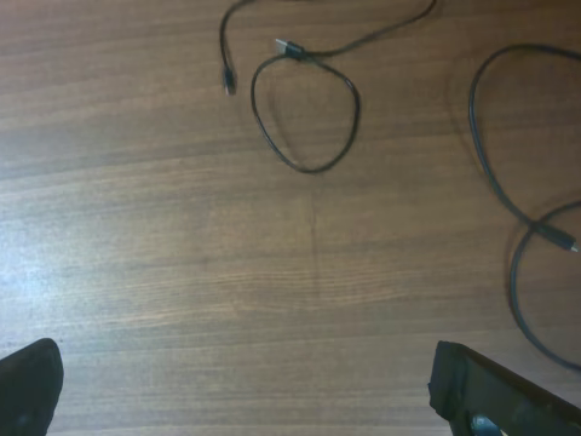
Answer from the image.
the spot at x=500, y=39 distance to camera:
39.2 cm
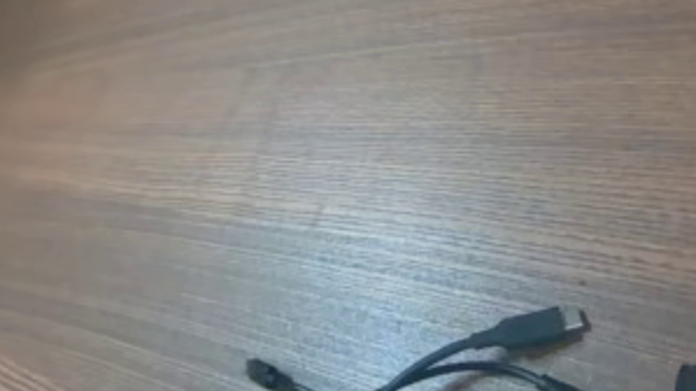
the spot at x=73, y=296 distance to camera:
48.0 cm
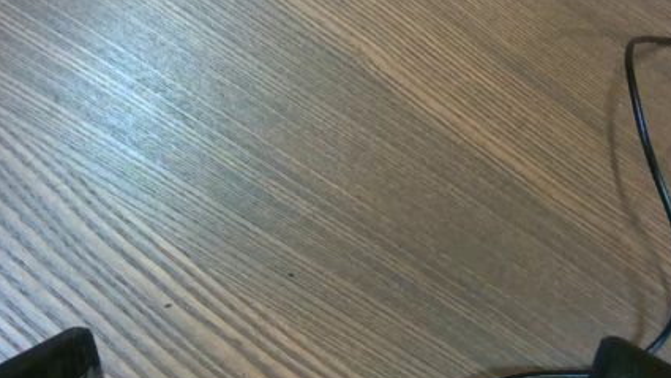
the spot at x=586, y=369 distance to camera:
24.2 cm
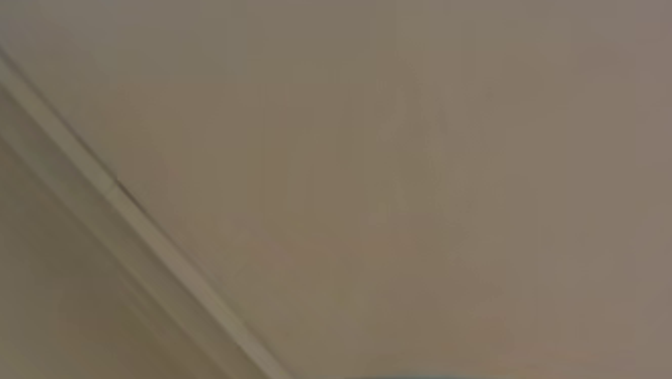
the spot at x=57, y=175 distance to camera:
56.1 cm
